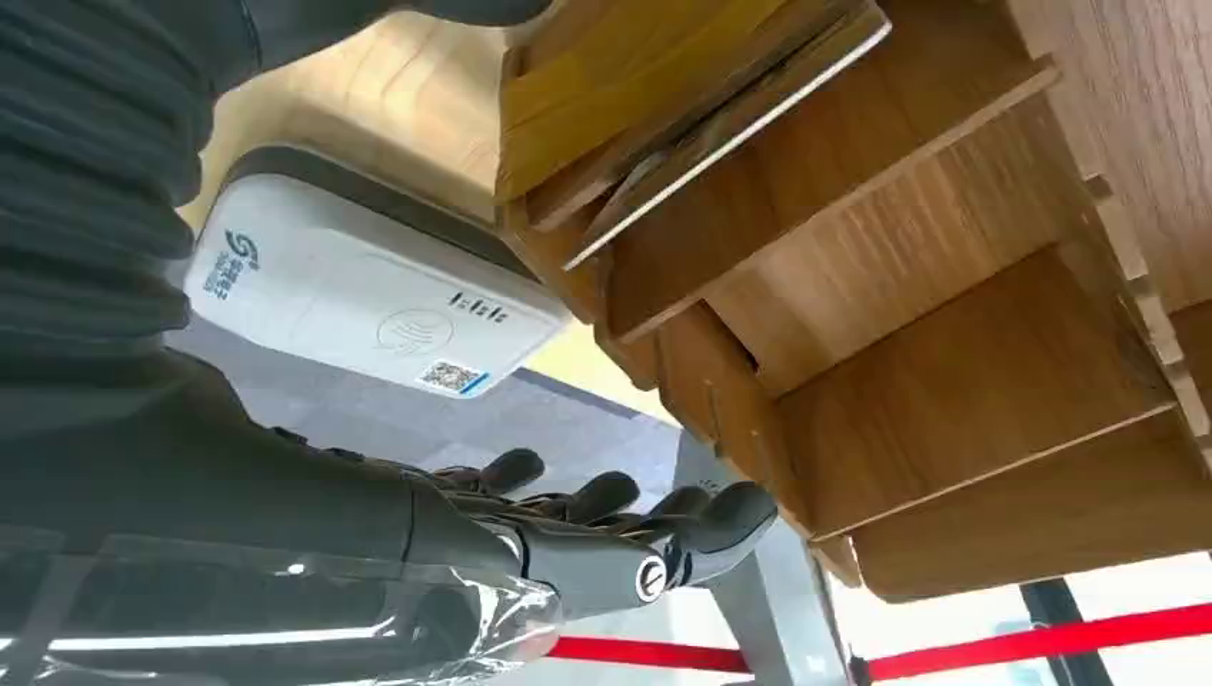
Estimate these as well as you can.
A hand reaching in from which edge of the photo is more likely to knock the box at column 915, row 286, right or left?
right

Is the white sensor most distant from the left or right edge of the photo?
right

